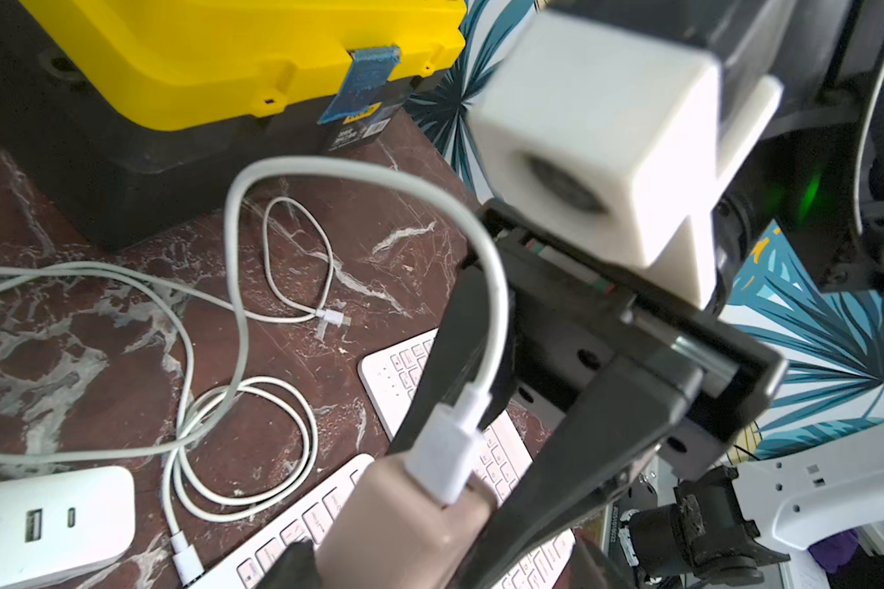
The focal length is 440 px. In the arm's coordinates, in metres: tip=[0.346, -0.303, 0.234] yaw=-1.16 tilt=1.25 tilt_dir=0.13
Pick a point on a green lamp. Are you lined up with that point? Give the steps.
Green lamp: at (808, 195)
Where the gripper would land if lowered straight down: (439, 557)
Offset right in the picture ≈ 0.112 m
Offset up in the picture ≈ 0.118 m
Picture right, in the arm's axes = (cos(yaw), sin(yaw)) = (cos(-1.16), sin(-1.16)) = (0.399, -0.917)
Picture up, in the arm's axes = (-sin(yaw), cos(yaw)) = (0.917, 0.399)
Move = offset right × picture right + offset up × picture up = 0.112 × (0.399, -0.917) + 0.118 × (0.917, 0.399) = (0.153, -0.056) m
New position = tip + move = (0.346, -0.303) + (0.153, -0.056) = (0.499, -0.359) m
Distance to move = √(0.153² + (-0.056)²) = 0.163 m
Lined up (within 0.02 m)? 0.163 ≥ 0.02, so no
